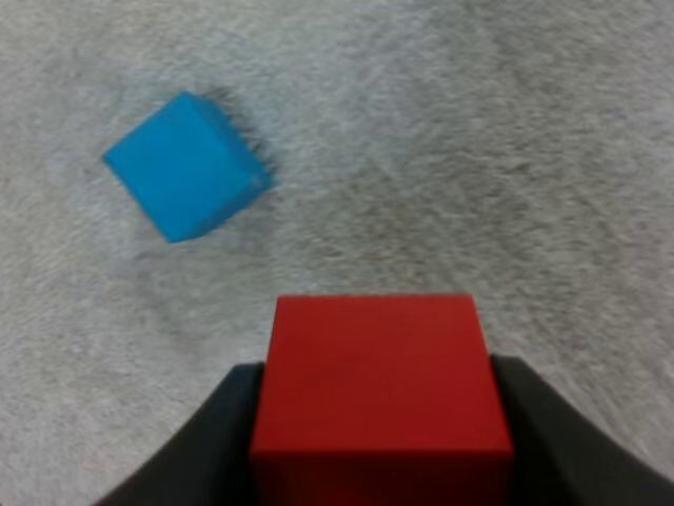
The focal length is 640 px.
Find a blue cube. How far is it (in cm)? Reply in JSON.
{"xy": [186, 164], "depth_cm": 21.9}
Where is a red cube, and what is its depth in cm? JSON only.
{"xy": [381, 385], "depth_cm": 10.9}
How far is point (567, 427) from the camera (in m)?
0.092
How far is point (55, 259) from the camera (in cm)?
26.0
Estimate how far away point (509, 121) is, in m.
0.243
